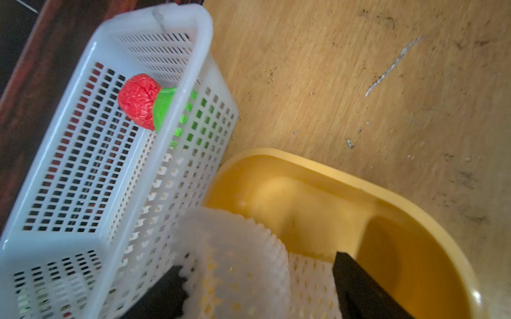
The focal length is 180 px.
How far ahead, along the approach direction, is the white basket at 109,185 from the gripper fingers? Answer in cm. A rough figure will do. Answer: Something like 18 cm.
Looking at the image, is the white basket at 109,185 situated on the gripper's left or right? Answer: left
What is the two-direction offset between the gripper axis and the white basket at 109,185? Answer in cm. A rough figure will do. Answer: Move 25 cm left and 7 cm down.
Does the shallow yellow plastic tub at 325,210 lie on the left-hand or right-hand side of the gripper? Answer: Pretty sure it's right.
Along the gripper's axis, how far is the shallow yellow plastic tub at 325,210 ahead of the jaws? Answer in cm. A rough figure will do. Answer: The shallow yellow plastic tub at 325,210: 6 cm.
